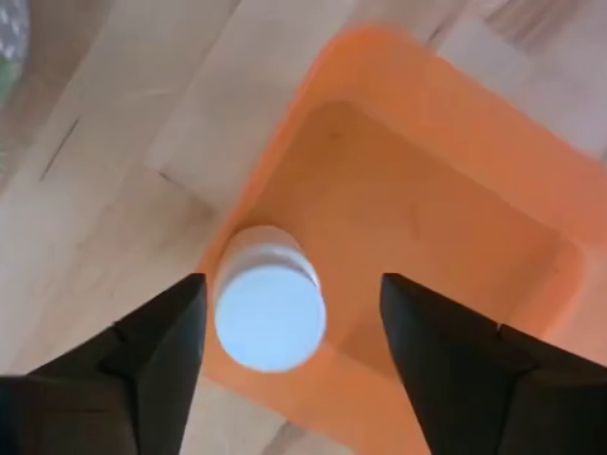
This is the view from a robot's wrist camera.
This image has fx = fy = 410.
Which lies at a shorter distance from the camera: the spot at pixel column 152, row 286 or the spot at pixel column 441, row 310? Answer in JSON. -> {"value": "spot at pixel column 441, row 310"}
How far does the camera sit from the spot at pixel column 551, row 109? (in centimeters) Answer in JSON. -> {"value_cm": 20.9}
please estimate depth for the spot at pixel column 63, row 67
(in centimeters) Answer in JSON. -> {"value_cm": 17.5}
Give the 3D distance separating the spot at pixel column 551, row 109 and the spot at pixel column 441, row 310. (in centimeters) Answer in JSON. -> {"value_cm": 16.9}
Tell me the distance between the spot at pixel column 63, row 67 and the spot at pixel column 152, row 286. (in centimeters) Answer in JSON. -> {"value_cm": 10.8}
